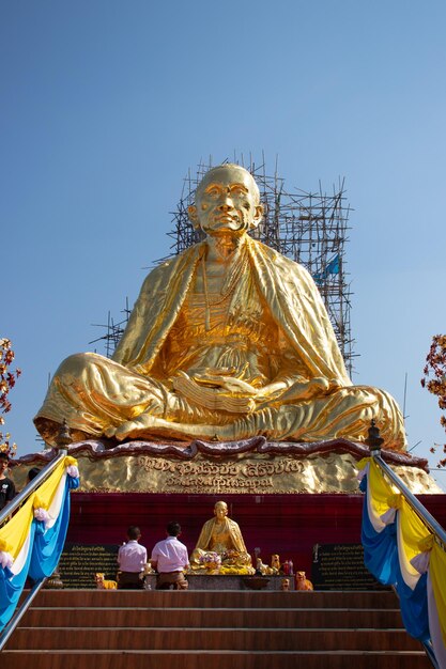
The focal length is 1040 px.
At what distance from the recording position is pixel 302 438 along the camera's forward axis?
34.9 feet

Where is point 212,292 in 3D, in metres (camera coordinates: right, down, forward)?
(-0.13, -0.50, 12.39)

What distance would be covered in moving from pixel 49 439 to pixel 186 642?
586 centimetres

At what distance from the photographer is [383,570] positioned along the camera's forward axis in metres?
6.36

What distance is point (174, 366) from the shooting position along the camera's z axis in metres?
12.1

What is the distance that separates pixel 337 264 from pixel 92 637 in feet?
67.9

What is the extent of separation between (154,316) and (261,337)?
1.28 m

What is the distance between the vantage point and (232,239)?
1266cm

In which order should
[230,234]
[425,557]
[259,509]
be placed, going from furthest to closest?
[230,234] → [259,509] → [425,557]

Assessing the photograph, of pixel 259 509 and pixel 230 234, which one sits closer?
pixel 259 509

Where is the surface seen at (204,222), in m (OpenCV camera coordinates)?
(-0.22, -1.35, 12.62)

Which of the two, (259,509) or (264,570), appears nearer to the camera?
(264,570)

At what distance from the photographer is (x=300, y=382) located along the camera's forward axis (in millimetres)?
11227

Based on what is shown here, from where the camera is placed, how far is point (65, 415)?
10.8 meters

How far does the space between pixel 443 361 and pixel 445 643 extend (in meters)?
8.03

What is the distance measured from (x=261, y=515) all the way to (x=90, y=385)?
93.1 inches

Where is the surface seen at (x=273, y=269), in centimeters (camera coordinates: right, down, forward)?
(61, -78, 1256)

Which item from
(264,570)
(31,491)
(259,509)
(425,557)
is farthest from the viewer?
(259,509)

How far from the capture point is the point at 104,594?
20.1 feet

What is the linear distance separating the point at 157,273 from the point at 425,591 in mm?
8034

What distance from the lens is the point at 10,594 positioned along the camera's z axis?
535cm

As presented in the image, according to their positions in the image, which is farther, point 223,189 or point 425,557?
point 223,189

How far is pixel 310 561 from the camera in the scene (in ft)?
31.1
